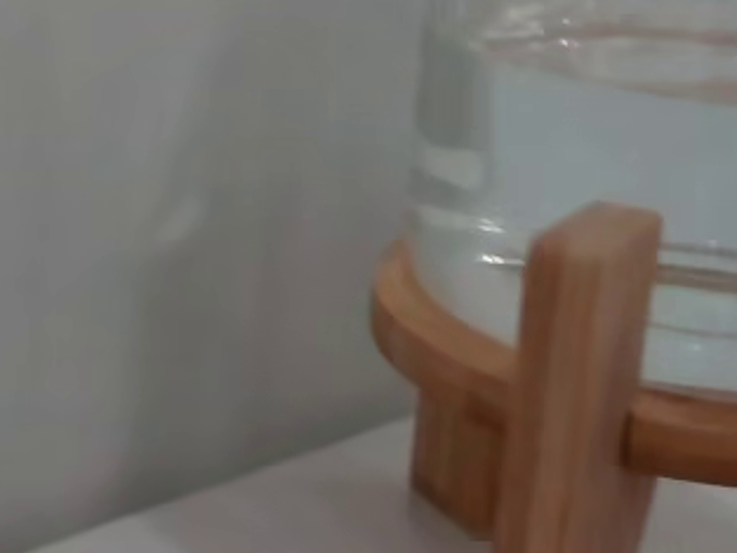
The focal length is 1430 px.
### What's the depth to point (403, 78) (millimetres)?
465

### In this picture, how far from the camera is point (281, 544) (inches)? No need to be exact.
16

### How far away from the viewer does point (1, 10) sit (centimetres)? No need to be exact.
36

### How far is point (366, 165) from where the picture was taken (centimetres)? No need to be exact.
46

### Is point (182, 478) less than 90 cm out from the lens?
Yes

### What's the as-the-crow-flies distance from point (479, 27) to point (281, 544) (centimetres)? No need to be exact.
18

